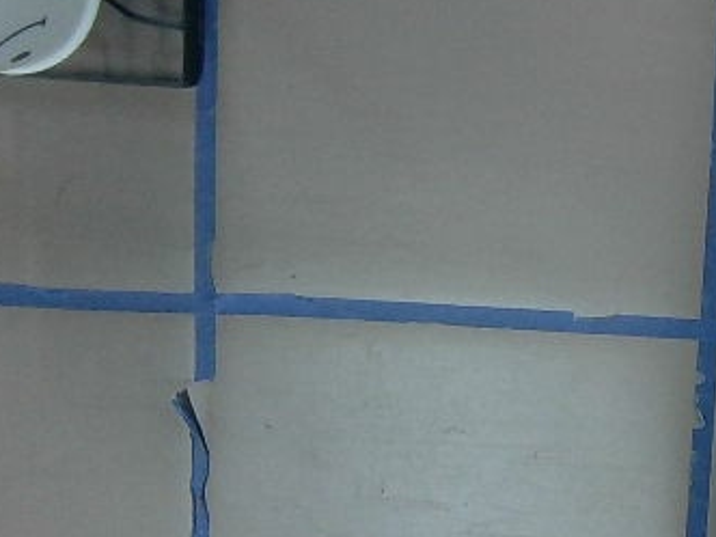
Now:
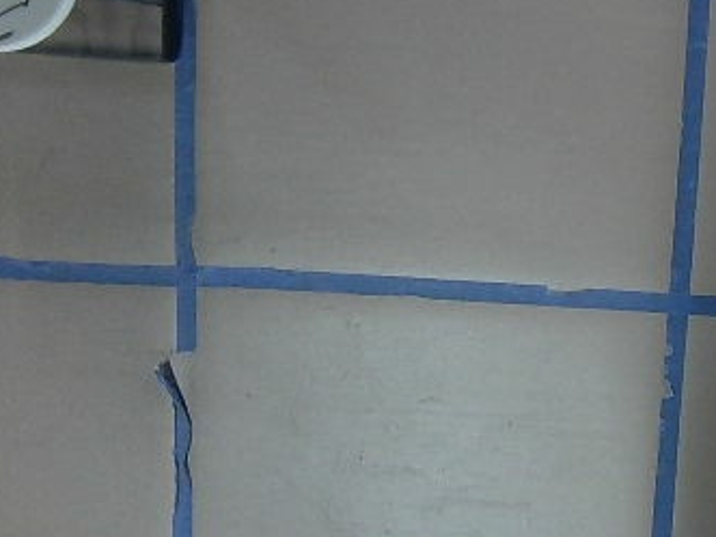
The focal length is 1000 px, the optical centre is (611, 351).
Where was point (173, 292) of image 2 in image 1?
[191, 319]
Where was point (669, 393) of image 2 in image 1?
[701, 423]
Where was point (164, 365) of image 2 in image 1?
[182, 394]
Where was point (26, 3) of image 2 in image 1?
[43, 22]
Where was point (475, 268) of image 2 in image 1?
[499, 294]
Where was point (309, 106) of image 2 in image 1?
[331, 130]
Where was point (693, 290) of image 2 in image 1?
out of view
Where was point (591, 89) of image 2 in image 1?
[619, 110]
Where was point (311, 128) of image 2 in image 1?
[333, 152]
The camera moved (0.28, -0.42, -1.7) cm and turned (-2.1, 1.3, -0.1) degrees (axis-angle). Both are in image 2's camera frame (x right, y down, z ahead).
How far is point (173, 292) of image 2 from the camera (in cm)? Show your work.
Match in image 1: (191, 319)
Lens distortion: small
With the camera's turn undone = (191, 319) rotated by (2.1, -1.3, 0.1) degrees = (163, 281)
Disparity in y = 281 - 292 = -11 px
Pixels from centre = 281 - 351 = -70 px
Depth = (focal length · move down - pixels from centre · move ahead) / disparity = (1000 · (-0.42) - (-70) · (-1.7)) / (-11) = (-420 - 119) / (-11) = -539 / (-11) = 49.0 cm
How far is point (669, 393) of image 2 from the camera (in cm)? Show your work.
Match in image 1: (701, 423)
Lens distortion: small
With the camera's turn undone = (701, 423) rotated by (2.1, -1.3, 0.1) degrees = (678, 386)
Disparity in x = 678 - 669 = 9 px, too small to triangulate
Depth ≈ 48.9 cm
